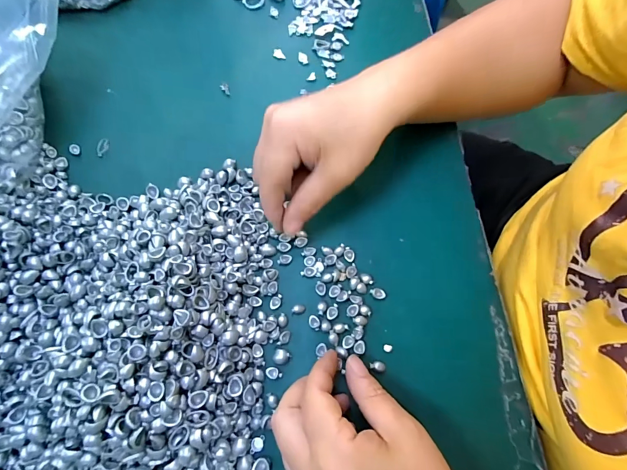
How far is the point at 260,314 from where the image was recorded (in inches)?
10.02

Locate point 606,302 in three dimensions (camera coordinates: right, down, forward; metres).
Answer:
(0.154, 0.036, 0.189)

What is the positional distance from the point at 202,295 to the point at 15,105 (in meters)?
0.222

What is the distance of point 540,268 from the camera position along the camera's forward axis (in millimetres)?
242

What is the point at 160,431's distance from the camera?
0.667ft

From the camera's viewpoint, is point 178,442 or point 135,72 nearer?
point 178,442

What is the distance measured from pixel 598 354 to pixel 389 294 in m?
0.119

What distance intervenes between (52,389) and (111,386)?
1.54 inches

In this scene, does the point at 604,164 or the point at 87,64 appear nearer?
the point at 604,164

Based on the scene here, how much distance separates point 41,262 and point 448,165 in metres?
0.324

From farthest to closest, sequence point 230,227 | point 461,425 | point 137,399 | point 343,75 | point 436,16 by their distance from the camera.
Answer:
1. point 436,16
2. point 343,75
3. point 230,227
4. point 461,425
5. point 137,399

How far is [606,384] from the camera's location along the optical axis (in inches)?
6.89

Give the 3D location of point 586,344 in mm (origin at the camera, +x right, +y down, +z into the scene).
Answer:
(147, 59, 191)

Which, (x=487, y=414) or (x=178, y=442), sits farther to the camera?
(x=487, y=414)

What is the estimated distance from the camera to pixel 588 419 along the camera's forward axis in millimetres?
178

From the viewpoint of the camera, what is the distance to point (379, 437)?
188 mm

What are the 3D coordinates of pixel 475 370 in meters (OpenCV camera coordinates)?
(0.112, 0.094, 0.242)

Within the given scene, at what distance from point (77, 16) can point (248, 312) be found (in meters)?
0.367

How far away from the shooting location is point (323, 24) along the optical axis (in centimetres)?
34.1

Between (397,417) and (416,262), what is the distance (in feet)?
0.366

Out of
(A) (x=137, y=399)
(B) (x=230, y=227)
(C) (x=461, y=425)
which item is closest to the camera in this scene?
(A) (x=137, y=399)

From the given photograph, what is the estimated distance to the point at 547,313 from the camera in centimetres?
22.0

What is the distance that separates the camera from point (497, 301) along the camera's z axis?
25.5 centimetres
